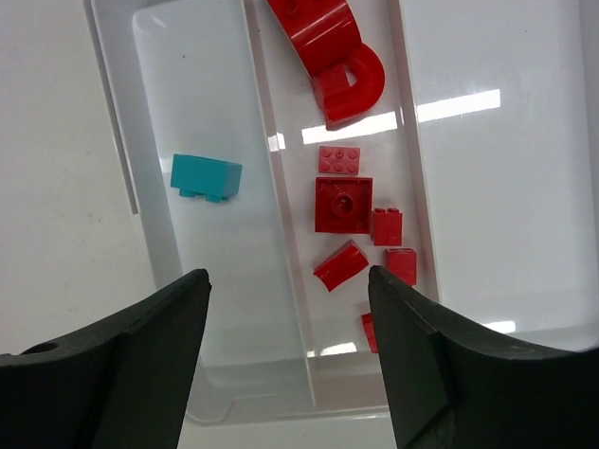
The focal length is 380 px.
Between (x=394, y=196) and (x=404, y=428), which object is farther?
(x=394, y=196)

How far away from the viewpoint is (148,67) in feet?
0.780

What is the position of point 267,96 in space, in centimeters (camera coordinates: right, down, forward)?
(-2.0, -7.9, 23.1)

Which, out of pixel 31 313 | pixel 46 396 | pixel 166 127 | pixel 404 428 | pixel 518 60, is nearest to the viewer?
pixel 46 396

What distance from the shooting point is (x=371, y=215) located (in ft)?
0.699

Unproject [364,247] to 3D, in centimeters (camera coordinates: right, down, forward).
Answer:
(4.1, 1.5, 23.6)

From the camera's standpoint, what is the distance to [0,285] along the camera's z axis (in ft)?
0.930

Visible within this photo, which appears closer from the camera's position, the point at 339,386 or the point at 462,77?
the point at 462,77

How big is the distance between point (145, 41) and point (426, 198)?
198mm

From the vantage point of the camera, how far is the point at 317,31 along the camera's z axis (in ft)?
0.609

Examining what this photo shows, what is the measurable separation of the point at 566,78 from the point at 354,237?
15.1cm

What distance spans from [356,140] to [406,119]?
3.1cm

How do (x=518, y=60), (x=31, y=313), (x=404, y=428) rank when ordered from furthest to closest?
(x=31, y=313) > (x=518, y=60) > (x=404, y=428)

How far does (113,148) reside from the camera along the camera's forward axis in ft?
0.837

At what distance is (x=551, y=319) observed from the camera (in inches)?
9.08

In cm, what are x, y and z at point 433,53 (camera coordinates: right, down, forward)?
(7.8, -10.0, 21.7)

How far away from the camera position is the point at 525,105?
0.215 metres

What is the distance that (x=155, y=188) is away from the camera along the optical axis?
0.236 meters

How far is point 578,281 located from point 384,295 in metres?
0.178

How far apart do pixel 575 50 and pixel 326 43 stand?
0.143 meters

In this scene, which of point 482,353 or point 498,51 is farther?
point 498,51

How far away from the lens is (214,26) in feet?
0.752

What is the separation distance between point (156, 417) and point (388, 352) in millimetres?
68
